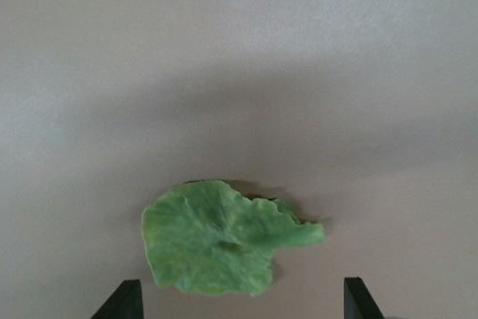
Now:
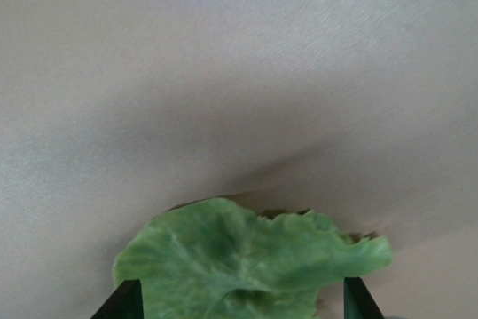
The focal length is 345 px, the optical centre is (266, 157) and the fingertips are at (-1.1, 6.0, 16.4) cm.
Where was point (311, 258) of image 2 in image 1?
[272, 229]
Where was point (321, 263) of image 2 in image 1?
[278, 233]
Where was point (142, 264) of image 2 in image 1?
[161, 214]
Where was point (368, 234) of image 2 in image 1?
[311, 220]
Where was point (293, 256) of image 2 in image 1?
[261, 226]
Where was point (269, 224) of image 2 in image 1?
[249, 203]
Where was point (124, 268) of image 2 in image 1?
[149, 215]
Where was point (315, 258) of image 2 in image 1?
[274, 229]
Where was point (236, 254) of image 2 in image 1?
[224, 218]
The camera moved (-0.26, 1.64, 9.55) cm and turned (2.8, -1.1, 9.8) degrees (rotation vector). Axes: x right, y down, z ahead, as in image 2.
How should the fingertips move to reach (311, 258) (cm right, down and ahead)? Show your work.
In image 1: (272, 229)
Lens distortion: small
Corrected for the turn = (272, 229) rotated by (-2.8, 1.1, -9.8) degrees = (292, 244)
Disparity in x = 292 - 311 = -19 px
Pixels from centre = 292 - 266 = 26 px
Depth = (focal length · move right - pixels from centre · move ahead) / disparity = (345 · (-0.26) - 26 · 9.55) / (-19) = (-89.7 - 248.3) / (-19) = -338 / (-19) = 17.8 cm
Right of the camera = (x - centre x) · depth / focal length = (311 - 266) · 17.8 / 345 = 2.3 cm
Down from the camera = (y - centre y) · depth / focal length = (258 - 157) · 17.8 / 345 = 5.2 cm
From the fingertips = (right, down, depth) - fingertips = (2.3, 5.2, 17.8) - (-1.1, 6.0, 16.4) = (3.4, -0.8, 1.4) cm
Is that point where the fingertips would close? maybe
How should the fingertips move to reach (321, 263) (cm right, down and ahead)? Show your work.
In image 1: (278, 233)
Lens distortion: small
Corrected for the turn = (278, 233) rotated by (-2.8, 1.1, -9.8) degrees = (299, 247)
Disparity in x = 299 - 321 = -22 px
Pixels from centre = 299 - 266 = 33 px
Depth = (focal length · move right - pixels from centre · move ahead) / disparity = (345 · (-0.26) - 33 · 9.55) / (-22) = (-89.7 - 315.15) / (-22) = -404.85 / (-22) = 18.4 cm
Right of the camera = (x - centre x) · depth / focal length = (321 - 266) · 18.4 / 345 = 2.9 cm
Down from the camera = (y - centre y) · depth / focal length = (263 - 157) · 18.4 / 345 = 5.7 cm
From the fingertips = (right, down, depth) - fingertips = (2.9, 5.7, 18.4) - (-1.1, 6.0, 16.4) = (4.0, -0.3, 2.0) cm
Is that point where the fingertips would close? no
